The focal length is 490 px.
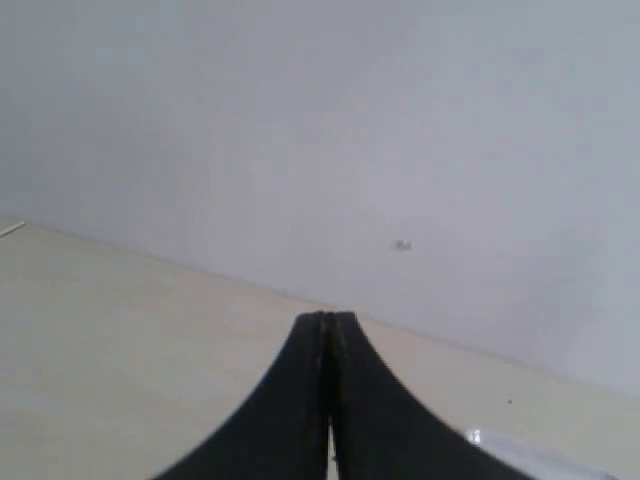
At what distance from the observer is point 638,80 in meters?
0.584

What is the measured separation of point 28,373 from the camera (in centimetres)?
42.5

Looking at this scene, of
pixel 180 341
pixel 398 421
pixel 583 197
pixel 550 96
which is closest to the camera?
pixel 398 421

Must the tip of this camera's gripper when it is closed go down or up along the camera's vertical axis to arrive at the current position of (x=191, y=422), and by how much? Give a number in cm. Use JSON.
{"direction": "down", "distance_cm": 14.4}

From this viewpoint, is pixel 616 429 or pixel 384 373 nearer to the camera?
pixel 384 373

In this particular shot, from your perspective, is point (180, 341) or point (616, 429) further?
point (616, 429)

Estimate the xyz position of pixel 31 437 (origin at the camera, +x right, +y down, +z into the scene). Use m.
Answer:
(-0.211, 0.162, 0.365)

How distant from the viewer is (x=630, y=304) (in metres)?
0.687

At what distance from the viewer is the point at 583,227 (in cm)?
65.2

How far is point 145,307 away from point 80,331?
86mm

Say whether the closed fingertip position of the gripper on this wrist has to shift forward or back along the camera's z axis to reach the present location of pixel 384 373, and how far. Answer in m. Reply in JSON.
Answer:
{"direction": "back", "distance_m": 0.033}

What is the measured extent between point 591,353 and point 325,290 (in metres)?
0.397

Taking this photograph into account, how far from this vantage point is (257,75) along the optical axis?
597 mm

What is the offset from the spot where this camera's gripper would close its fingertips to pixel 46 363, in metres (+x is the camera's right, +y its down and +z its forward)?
(-0.244, 0.098, 0.324)

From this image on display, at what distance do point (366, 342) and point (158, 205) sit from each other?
0.614m

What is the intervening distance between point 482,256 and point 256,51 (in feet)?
1.309

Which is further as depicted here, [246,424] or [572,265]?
[572,265]

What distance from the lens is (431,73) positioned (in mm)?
593

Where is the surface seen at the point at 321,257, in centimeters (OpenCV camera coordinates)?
(0.5, 5.6, 68.8)

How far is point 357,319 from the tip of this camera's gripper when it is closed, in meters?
0.604

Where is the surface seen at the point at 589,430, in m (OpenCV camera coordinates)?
(0.333, 0.261, 0.611)

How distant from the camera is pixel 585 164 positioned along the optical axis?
0.622 m

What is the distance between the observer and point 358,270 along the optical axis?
0.693m

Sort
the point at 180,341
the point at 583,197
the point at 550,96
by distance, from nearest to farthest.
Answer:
the point at 180,341, the point at 550,96, the point at 583,197

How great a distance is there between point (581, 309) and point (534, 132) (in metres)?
0.268

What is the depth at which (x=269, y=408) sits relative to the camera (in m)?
0.077

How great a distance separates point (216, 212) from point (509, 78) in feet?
1.331
